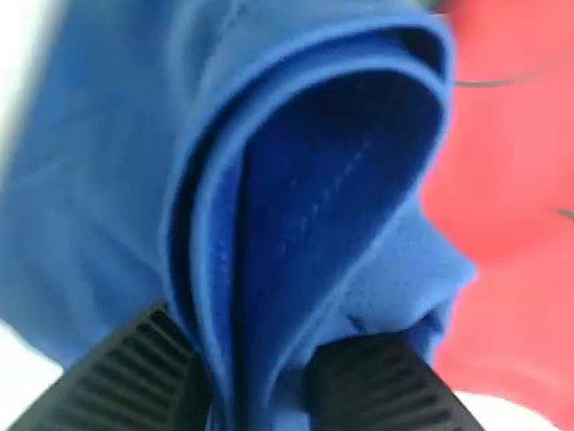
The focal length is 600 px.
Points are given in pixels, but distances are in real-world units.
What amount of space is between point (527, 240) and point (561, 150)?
3.0 centimetres

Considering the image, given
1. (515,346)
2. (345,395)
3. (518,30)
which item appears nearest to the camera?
(345,395)

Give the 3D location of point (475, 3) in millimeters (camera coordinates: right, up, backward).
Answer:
(57, 64, -182)

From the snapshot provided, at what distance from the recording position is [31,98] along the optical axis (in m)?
0.213

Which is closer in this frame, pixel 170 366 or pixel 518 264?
pixel 170 366

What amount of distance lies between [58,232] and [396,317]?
13.9 centimetres

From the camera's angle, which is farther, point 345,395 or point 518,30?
point 518,30

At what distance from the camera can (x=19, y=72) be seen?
21.2 centimetres

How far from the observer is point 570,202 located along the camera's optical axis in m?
0.188

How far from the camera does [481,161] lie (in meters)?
0.188

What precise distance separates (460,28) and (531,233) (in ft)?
0.222

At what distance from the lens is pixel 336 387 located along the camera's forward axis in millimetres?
96

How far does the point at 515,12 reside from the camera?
0.589 ft

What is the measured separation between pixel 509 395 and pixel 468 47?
0.132m

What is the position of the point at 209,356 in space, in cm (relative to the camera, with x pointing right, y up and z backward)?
(-1.3, -2.4, -10.3)

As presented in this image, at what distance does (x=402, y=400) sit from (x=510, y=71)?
12.6 cm

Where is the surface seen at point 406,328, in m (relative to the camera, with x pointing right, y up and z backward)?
(0.021, -0.020, -0.109)

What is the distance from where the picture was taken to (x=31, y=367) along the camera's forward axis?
0.244 m

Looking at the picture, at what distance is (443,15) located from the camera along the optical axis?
0.613 ft

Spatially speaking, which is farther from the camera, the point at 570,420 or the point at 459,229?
the point at 570,420

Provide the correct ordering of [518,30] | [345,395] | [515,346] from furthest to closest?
[515,346]
[518,30]
[345,395]

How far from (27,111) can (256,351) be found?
15.0 cm

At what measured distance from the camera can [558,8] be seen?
0.178 metres
